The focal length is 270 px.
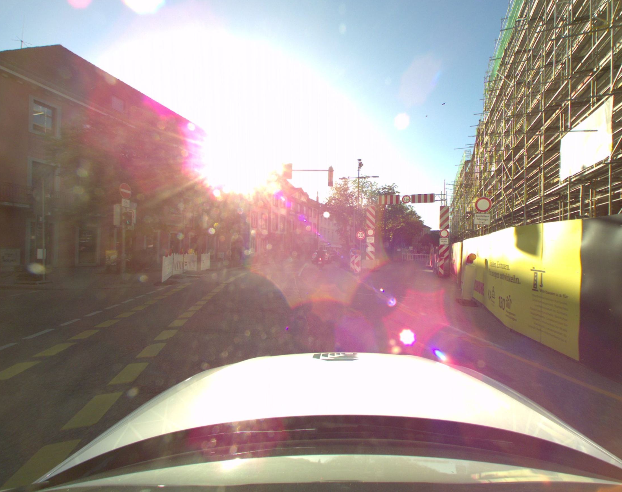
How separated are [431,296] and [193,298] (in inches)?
285

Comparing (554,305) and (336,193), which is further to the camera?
(336,193)

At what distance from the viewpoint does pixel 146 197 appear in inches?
599

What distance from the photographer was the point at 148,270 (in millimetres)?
16751

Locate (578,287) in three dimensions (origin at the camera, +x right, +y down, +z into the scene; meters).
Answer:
(3.75, 0.57, 3.54)

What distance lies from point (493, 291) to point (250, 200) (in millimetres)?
35590

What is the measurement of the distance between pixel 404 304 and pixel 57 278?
15.8 metres

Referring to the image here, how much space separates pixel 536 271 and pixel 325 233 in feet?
200

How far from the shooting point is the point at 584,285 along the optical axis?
3425mm

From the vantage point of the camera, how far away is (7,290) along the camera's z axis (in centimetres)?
1078

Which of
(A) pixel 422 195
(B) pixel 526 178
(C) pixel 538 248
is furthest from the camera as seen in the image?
(A) pixel 422 195

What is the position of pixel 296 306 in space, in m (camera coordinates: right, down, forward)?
(-0.36, 1.52, 7.02)

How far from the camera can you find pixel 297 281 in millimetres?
12251

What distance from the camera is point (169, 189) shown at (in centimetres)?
1457

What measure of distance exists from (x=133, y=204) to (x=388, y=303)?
11470mm

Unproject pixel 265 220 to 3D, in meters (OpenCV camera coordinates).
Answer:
(-6.83, -3.76, 42.11)

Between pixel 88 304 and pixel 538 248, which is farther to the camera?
pixel 88 304

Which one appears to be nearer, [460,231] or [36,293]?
[36,293]

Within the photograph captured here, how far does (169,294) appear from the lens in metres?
9.10

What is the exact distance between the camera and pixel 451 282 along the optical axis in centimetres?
1272

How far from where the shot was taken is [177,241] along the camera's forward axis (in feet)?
90.6

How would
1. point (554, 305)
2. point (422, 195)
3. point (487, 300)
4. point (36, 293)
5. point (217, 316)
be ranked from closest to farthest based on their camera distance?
1. point (554, 305)
2. point (217, 316)
3. point (487, 300)
4. point (36, 293)
5. point (422, 195)

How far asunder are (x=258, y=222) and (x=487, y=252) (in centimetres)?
3554
